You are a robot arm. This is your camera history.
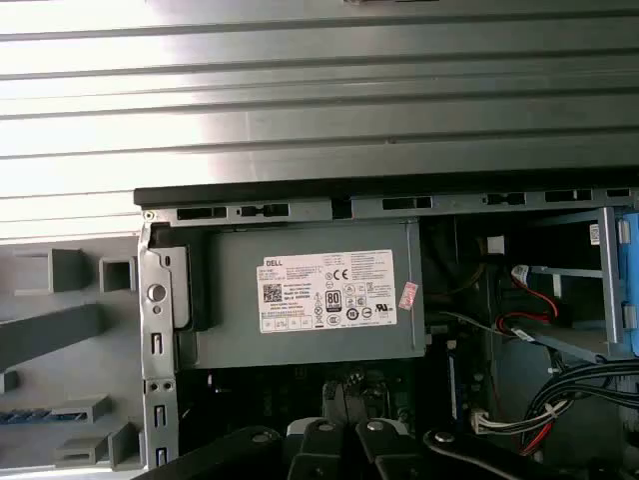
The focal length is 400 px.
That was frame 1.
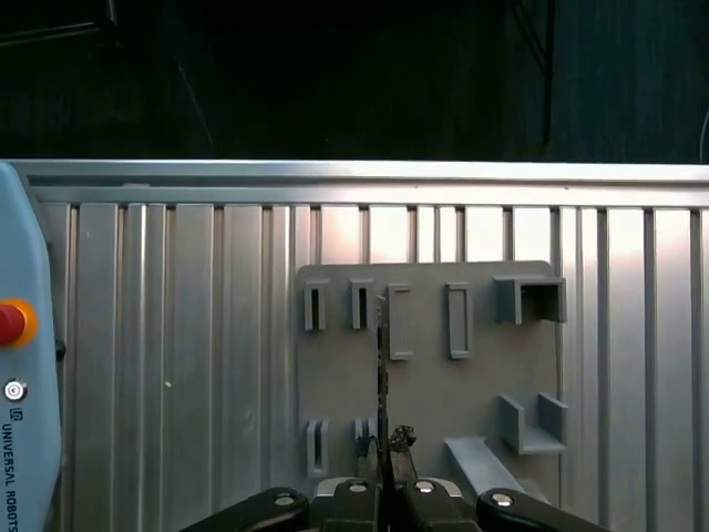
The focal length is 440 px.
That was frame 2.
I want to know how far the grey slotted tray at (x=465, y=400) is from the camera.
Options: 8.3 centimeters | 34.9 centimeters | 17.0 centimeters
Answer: 34.9 centimeters
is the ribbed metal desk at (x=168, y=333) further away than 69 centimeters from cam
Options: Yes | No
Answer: No
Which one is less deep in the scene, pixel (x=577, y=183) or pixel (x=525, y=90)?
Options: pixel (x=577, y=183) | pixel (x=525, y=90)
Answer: pixel (x=577, y=183)
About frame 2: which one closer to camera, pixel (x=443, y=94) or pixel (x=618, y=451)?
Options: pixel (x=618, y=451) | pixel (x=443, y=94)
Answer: pixel (x=618, y=451)
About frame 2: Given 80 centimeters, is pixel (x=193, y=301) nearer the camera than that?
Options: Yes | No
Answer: Yes
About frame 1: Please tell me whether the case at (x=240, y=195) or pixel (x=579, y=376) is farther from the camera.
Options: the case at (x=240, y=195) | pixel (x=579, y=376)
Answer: pixel (x=579, y=376)
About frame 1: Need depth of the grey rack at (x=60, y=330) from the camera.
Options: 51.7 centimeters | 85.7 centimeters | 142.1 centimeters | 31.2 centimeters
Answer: 31.2 centimeters
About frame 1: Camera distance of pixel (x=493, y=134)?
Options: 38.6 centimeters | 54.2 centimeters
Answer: 38.6 centimeters
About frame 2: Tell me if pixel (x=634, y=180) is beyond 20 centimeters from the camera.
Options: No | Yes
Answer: Yes
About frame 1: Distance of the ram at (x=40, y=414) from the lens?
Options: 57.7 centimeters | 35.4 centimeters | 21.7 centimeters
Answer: 35.4 centimeters
